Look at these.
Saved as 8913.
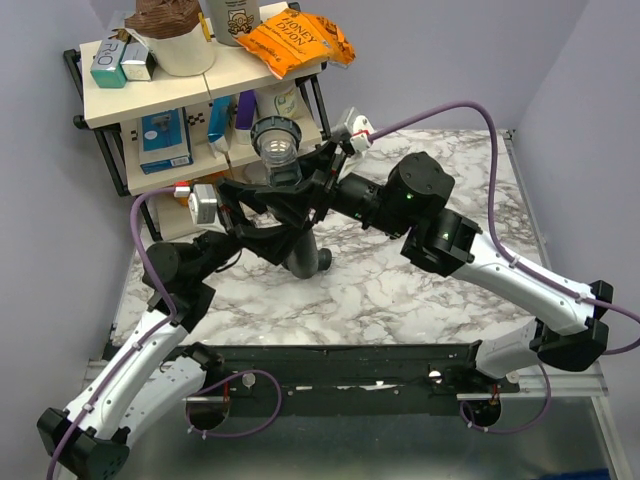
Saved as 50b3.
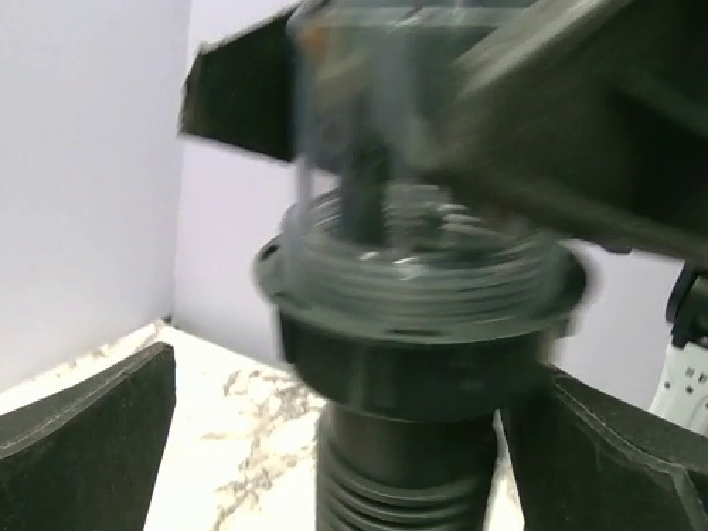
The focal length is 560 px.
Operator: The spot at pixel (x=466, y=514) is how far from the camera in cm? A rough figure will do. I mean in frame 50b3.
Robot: 11 centimeters
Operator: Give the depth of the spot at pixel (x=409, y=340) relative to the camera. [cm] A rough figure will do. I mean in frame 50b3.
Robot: 8 centimeters
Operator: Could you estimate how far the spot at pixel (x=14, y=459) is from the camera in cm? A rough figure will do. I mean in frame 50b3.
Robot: 8 centimeters
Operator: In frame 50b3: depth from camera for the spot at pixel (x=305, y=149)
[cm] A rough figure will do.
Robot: 9 centimeters
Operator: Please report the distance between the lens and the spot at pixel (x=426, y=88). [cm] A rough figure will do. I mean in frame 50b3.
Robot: 8 centimeters
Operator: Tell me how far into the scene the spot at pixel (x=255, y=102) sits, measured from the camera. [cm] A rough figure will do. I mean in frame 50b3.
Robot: 11 centimeters
